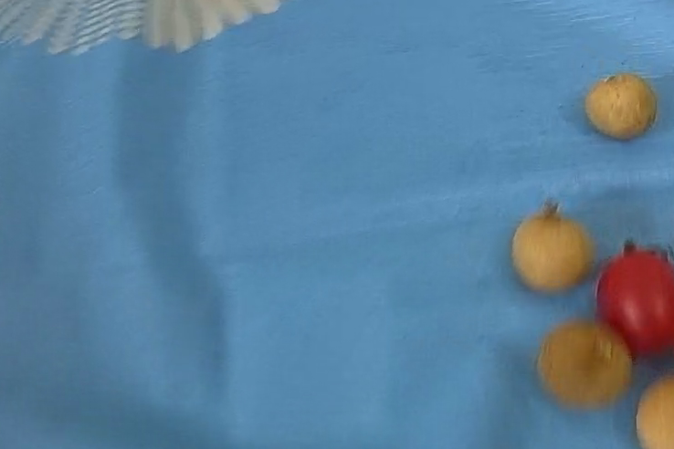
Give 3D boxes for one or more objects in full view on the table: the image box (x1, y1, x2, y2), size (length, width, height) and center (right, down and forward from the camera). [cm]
small yellow-brown fruit: [537, 319, 632, 409], [2.6, 2.4, 1.8], [7.3, 4.2, 18.9] cm
small yellow-brown fruit: [511, 202, 594, 293], [2.4, 2.4, 1.5], [6.8, 0.9, 21.1] cm
small yellow-brown fruit: [584, 73, 658, 141], [2.4, 1.9, 2.1], [10.3, -4.4, 23.5] cm

